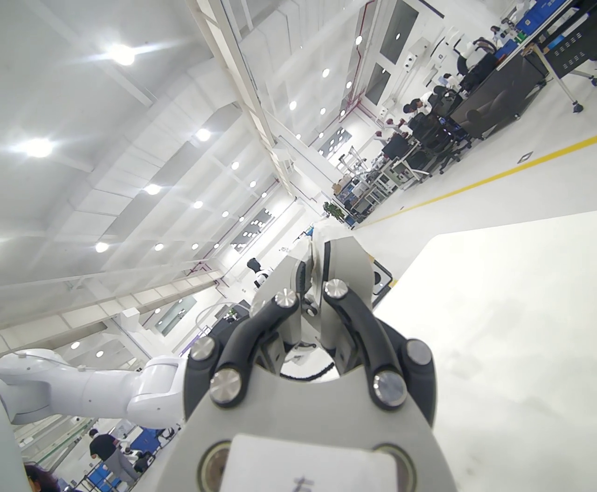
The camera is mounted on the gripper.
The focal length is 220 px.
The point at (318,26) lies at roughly 3.92 m from the camera.
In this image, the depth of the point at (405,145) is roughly 5.29 m.
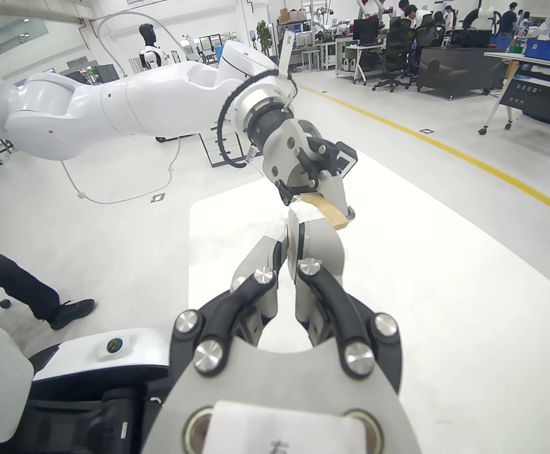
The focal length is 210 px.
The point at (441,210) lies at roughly 0.45 m from the camera.
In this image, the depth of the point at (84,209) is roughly 2.16 m.
